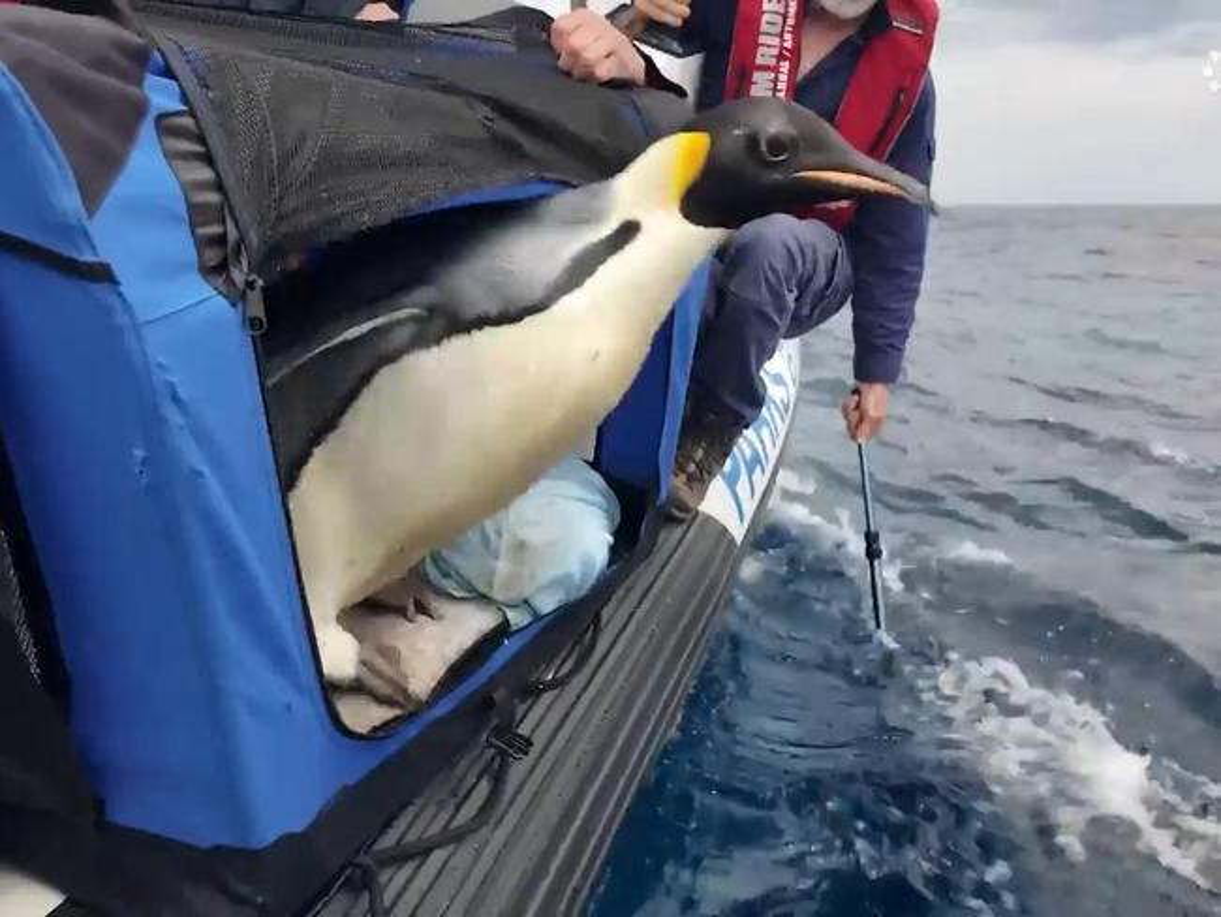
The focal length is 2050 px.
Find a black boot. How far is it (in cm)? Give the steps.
Pixel: (701, 453)
Opposite edges: (679, 519), (716, 404)
Apparent size = sqrt((716 - 679)^2 + (519 - 404)^2) = 121 px
Physical size ≈ 20.6 cm
Depth = focal length * physical size / apparent size = 2050 * 20.6 / 121 = 349.0 cm
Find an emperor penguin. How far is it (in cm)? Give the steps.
Pixel: (523, 346)
Opposite edges: (292, 532), (816, 115)
Apparent size = sqrt((816 - 292)^2 + (532 - 115)^2) = 670 px
Physical size ≈ 84.6 cm
Depth = focal length * physical size / apparent size = 2050 * 84.6 / 670 = 258.9 cm
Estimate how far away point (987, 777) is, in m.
3.53
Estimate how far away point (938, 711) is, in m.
3.79
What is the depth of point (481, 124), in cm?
256.3
